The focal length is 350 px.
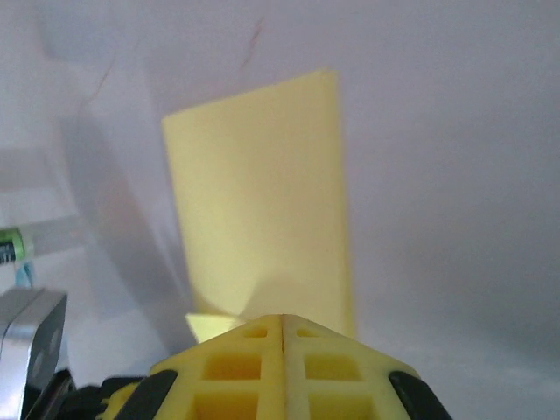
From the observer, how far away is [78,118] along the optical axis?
25.7cm

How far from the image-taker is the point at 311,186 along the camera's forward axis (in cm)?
12.2

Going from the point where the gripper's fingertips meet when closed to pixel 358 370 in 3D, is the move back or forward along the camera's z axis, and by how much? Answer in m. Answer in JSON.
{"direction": "back", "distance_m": 0.027}

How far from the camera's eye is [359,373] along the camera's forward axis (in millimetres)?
66

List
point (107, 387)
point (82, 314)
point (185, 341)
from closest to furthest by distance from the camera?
point (107, 387) < point (185, 341) < point (82, 314)

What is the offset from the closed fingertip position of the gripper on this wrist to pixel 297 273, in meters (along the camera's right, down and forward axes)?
(0.006, -0.009, 0.040)

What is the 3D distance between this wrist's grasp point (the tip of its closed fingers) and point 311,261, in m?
0.039

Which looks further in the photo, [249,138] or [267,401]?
[249,138]

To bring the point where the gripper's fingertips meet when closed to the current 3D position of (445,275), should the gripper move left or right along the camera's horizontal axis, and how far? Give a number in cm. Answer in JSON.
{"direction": "right", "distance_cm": 4.6}

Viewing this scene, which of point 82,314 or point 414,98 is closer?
point 414,98

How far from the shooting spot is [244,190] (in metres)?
0.147

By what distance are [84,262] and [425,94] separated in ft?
1.038

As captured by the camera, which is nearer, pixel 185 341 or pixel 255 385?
pixel 255 385

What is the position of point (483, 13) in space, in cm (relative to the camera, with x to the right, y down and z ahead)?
(4.8, -4.6, 8.0)

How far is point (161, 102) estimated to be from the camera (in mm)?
177

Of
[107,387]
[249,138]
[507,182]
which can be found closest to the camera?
[507,182]

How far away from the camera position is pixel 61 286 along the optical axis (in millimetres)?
381

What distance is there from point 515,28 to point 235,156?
0.101m

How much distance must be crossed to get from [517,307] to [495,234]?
1.9 centimetres

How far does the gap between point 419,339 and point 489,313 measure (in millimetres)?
23

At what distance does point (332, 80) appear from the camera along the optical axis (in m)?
0.109

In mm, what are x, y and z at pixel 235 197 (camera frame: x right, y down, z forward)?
(-19, -6, 151)

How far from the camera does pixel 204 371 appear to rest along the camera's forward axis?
6.5 cm

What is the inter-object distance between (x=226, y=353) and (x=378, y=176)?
67mm

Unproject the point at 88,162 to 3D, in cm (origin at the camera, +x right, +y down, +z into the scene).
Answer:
(-14.4, -3.6, 25.9)

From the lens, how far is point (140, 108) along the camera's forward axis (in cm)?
19.2
